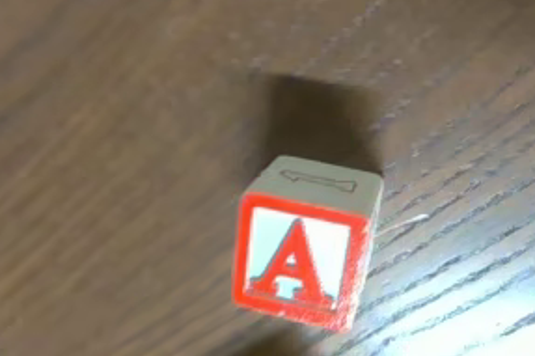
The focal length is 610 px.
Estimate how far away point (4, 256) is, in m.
0.199
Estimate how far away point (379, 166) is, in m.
0.158
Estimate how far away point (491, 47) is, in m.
0.143
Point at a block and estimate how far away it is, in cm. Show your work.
Pixel: (310, 202)
Edge pixels: (239, 228), (370, 255)
Apparent size = √((370 − 239)² + (255 − 228)²) = 134 px
True size ≈ 3.0 cm
Distance from the camera = focal length × true size / apparent size = 610 × 3.0 / 134 = 13.7 cm
